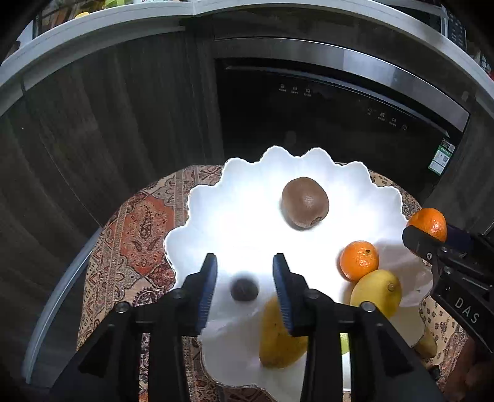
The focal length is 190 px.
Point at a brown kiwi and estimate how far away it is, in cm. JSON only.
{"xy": [304, 203], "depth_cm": 20.7}
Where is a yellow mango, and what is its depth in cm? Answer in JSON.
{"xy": [278, 340], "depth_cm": 12.5}
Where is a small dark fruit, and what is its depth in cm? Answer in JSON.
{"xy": [244, 289], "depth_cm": 18.9}
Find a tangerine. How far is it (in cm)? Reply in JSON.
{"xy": [358, 260], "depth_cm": 16.9}
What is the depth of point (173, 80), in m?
0.335
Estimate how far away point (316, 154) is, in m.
0.240
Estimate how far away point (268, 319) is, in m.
0.145
